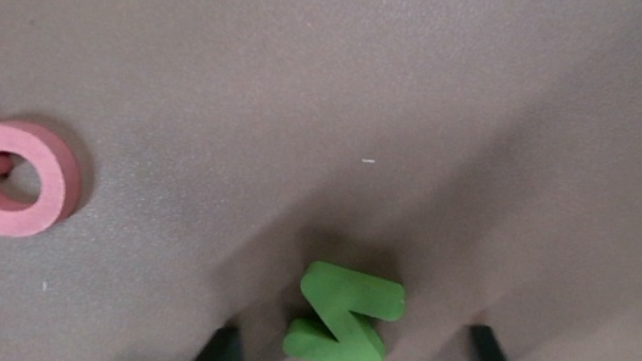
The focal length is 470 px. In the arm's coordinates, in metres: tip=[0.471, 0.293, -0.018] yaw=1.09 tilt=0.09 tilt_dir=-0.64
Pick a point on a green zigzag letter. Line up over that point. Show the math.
Green zigzag letter: at (342, 295)
Spot straight below the gripper: (354, 342)
Error right in the picture ~ 0.000 m
Error up in the picture ~ 0.029 m
Picture right, in the arm's axes = (cos(yaw), sin(yaw)) = (cos(1.09), sin(1.09)) = (0.462, 0.887)
Picture up, in the arm's axes = (-sin(yaw), cos(yaw)) = (-0.887, 0.462)
Move = error right * picture right + error up * picture up = 0.000 * (0.462, 0.887) + 0.029 * (-0.887, 0.462) = (-0.026, 0.013) m
Target = tip + move = (0.471, 0.293) + (-0.026, 0.013) = (0.445, 0.306) m
Distance to move = sqrt((-0.026)**2 + 0.013**2) = 0.029 m
Lined up already (within 0.02 m)? 0.029 >= 0.02, so no
